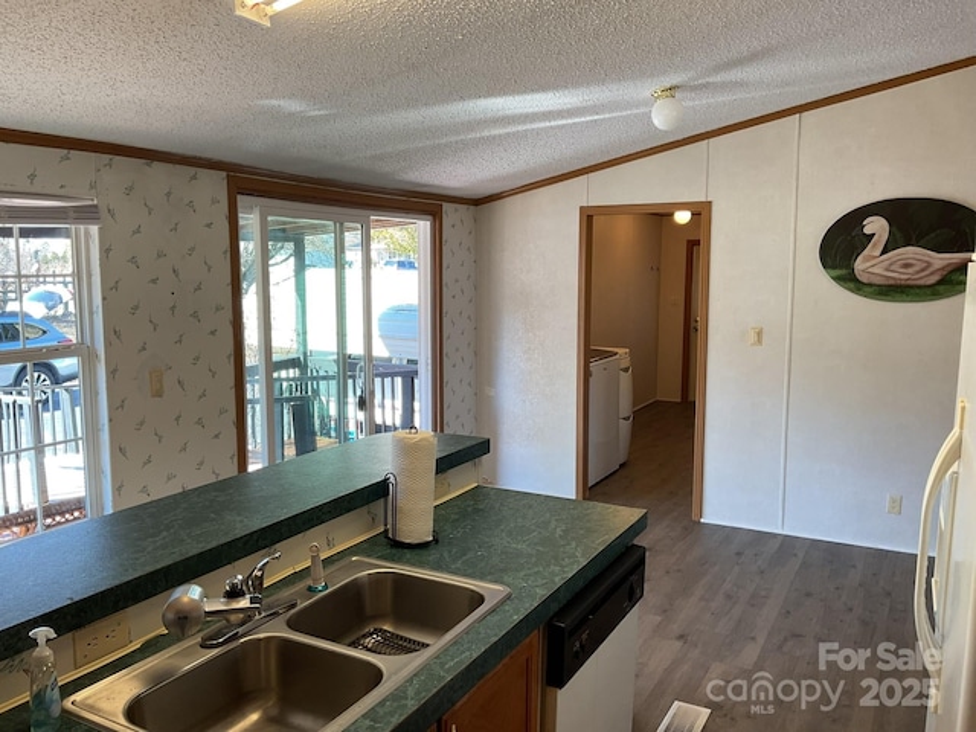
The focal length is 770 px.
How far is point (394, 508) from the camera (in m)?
2.154
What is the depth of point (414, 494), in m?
2.127
